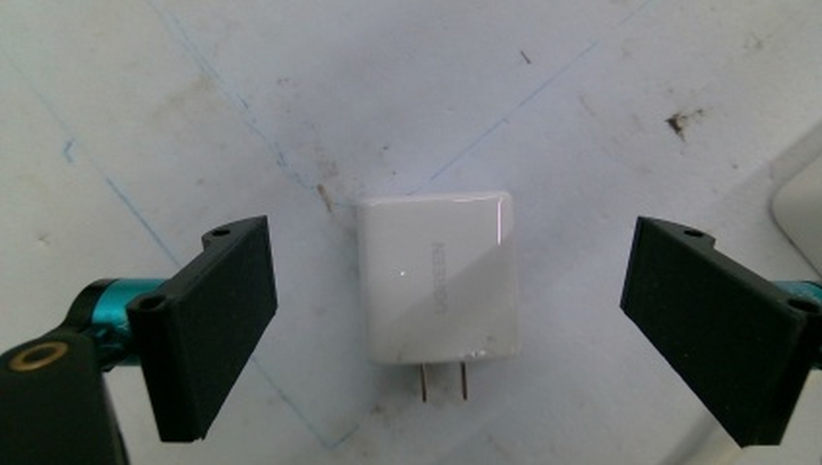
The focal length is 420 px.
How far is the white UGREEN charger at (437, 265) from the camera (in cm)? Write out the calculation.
True span ≈ 4.8 cm
Edge pixels: (434, 197), (442, 361)
Span in the image = √((442 − 434)² + (361 − 197)²) = 164 px
Distance = focal length × true span / span in the image = 420 × 4.8 / 164 = 12.3 cm
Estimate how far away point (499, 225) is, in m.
0.122
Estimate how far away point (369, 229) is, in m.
0.123
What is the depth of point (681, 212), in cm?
14.8
